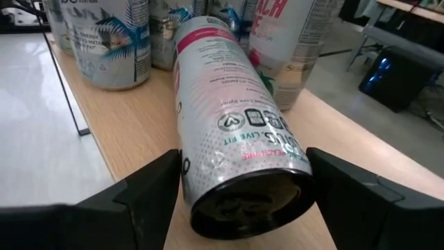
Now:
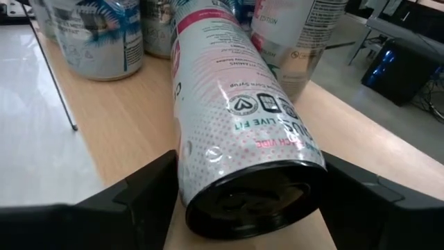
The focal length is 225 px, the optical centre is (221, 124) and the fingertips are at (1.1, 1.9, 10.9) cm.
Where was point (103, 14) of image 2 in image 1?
[118, 31]
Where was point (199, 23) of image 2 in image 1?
[196, 44]
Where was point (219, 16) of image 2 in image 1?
[215, 34]
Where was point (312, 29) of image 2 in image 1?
[304, 45]
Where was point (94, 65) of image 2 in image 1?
[107, 77]
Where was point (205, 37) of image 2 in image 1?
[200, 57]
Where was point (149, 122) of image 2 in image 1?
[157, 129]
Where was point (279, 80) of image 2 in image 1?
[274, 90]
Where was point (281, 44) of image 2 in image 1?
[276, 58]
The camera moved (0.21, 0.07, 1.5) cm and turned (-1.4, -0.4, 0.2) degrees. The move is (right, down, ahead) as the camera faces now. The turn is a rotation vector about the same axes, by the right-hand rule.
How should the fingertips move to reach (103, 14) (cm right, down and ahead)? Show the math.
Match in image 1: (118, 31)
Lens distortion: small
With the camera's turn undone = (118, 31) rotated by (1.4, 0.4, -0.2) degrees = (118, 25)
Parallax in x = 118 − 103 = 15 px
Pixels from centre = 118 − 221 = -103 px
Depth = (focal length × move right − pixels from centre × move ahead) / parallax = (225 × 0.21 − (-103) × 1.5) / 15 = (47.25 − (-154.5)) / 15 = 201.75 / 15 = 13.4 cm
Right of the camera = (x − centre x) × depth / focal length = (103 − 221) × 13.4 / 225 = -7.0 cm
Down from the camera = (y − centre y) × depth / focal length = (14 − 124) × 13.4 / 225 = -6.6 cm
Offset = (right, down, depth) − fingertips = (-7.0, -6.6, 13.4) − (1.1, 1.9, 10.9) = (-8.1, -8.5, 2.5) cm
Between the fingers? no
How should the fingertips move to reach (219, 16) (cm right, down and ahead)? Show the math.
Match in image 1: (215, 34)
Lens distortion: small
With the camera's turn undone = (215, 34) rotated by (1.4, 0.4, -0.2) degrees = (216, 28)
Parallax in y = 28 − 16 = 12 px
Pixels from centre = 28 − 124 = -96 px
Depth = (focal length × move down − pixels from centre × move ahead) / parallax = (225 × 0.07 − (-96) × 1.5) / 12 = (15.75 − (-144)) / 12 = 159.75 / 12 = 13.3 cm
Right of the camera = (x − centre x) × depth / focal length = (219 − 221) × 13.3 / 225 = -0.1 cm
Down from the camera = (y − centre y) × depth / focal length = (16 − 124) × 13.3 / 225 = -6.4 cm
Offset = (right, down, depth) − fingertips = (-0.1, -6.4, 13.3) − (1.1, 1.9, 10.9) = (-1.2, -8.3, 2.4) cm
Between the fingers? no
